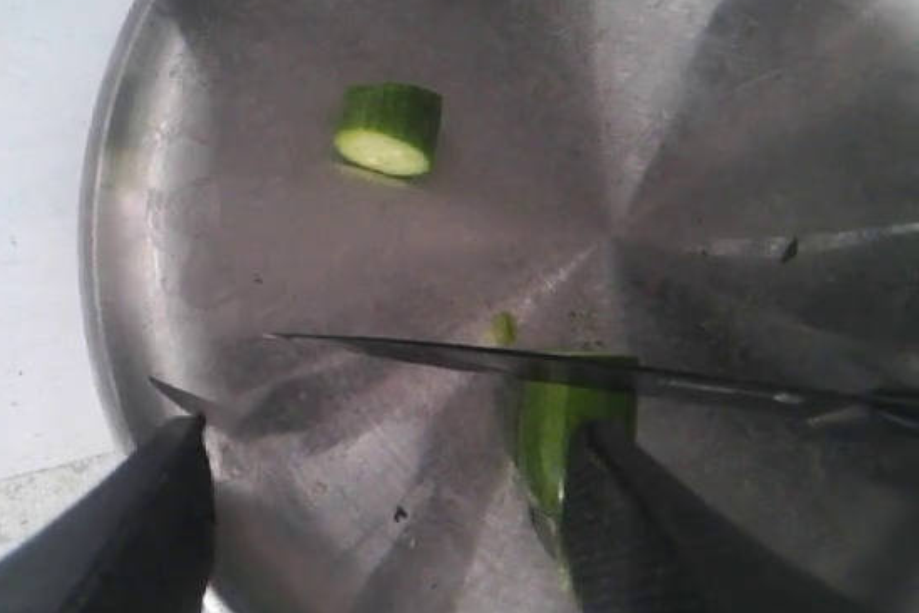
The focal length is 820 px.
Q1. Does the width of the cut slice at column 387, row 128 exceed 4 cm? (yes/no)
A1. No

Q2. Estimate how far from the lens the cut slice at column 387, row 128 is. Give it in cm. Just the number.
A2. 16.7

